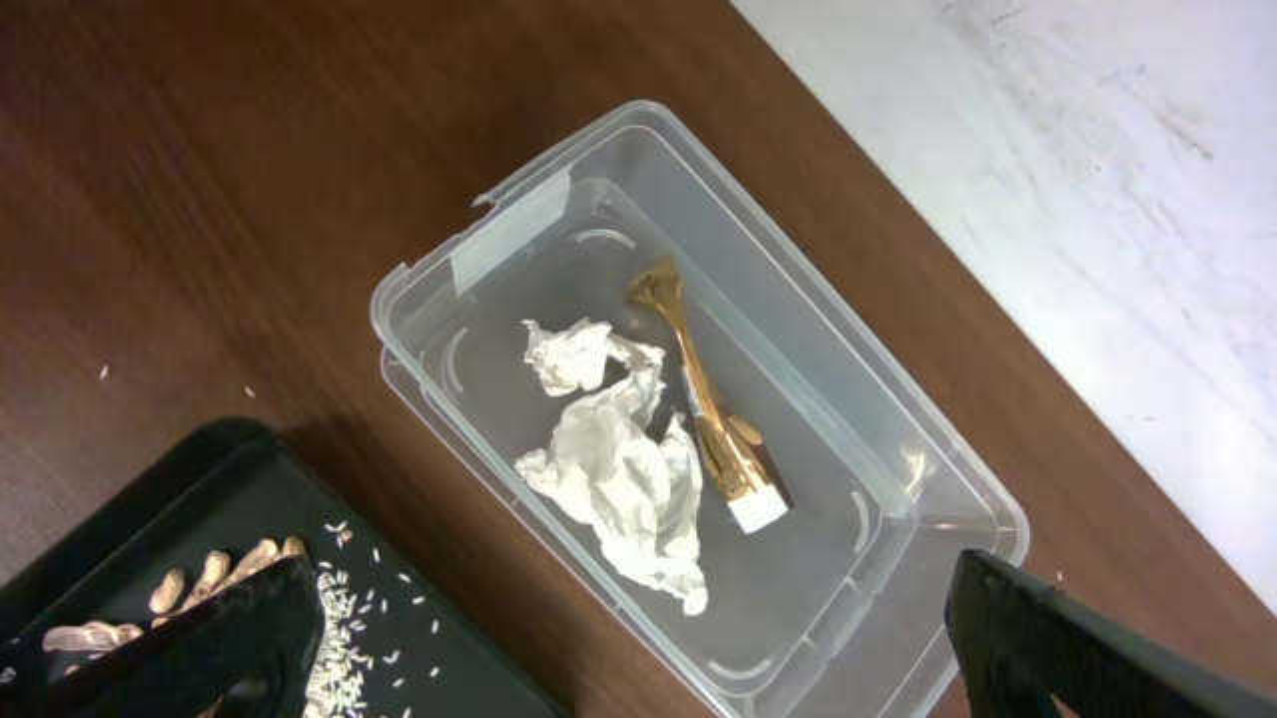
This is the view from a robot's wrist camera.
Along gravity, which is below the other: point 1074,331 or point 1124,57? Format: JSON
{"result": "point 1074,331"}
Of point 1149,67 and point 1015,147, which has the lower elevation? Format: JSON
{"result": "point 1015,147"}
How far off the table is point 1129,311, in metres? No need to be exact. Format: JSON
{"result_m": 0.08}
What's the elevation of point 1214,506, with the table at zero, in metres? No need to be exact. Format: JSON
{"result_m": 0.03}
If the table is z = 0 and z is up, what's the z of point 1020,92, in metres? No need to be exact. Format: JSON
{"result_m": 0.12}
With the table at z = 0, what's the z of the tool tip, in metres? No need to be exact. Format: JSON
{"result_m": 0.29}
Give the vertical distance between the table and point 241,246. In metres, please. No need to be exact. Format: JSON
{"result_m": 0.00}
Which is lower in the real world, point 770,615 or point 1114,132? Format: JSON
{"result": "point 770,615"}
